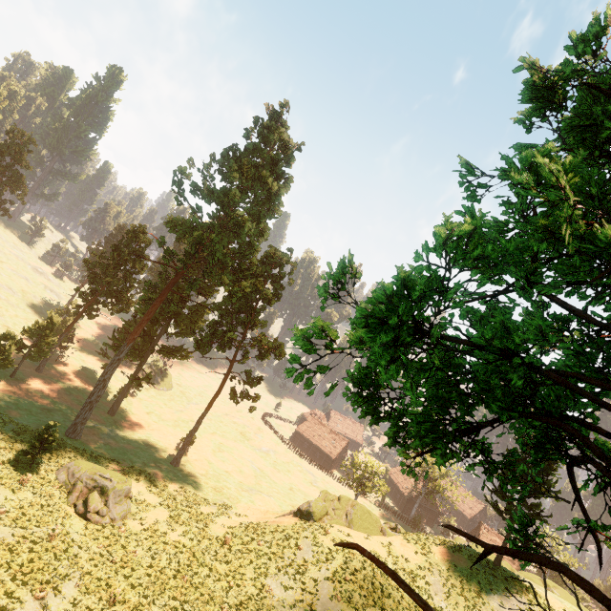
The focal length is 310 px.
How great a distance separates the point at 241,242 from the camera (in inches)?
1361

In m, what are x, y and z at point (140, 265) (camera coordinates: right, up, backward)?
(-24.41, 5.87, -45.28)

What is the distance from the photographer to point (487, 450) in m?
6.22

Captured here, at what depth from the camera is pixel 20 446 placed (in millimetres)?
24703

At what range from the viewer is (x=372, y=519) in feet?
97.8

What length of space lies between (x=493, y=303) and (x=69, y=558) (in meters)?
24.6

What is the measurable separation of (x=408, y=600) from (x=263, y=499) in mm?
21722

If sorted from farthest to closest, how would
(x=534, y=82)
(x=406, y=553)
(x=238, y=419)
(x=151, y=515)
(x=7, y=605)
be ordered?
(x=238, y=419)
(x=406, y=553)
(x=151, y=515)
(x=7, y=605)
(x=534, y=82)

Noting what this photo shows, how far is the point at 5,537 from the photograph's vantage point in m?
15.9

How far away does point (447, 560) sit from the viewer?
26703mm

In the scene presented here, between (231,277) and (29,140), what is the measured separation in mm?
53453

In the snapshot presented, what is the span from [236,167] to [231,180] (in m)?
1.41

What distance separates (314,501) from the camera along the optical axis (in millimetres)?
28312

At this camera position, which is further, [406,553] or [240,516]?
[240,516]

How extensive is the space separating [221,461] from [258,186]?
4050cm

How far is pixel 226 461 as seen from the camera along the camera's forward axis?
48.2m

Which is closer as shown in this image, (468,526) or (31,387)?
(31,387)

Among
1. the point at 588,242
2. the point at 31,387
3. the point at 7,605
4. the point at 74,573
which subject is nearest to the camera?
the point at 588,242

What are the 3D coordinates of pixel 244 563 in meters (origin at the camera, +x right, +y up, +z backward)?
(-4.29, -18.25, -21.59)

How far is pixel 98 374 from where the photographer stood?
5338 cm

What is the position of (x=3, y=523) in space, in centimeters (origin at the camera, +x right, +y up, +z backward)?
(-1661, -1199, -1680)

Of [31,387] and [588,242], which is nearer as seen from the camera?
[588,242]

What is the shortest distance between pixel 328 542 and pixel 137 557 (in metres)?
13.7
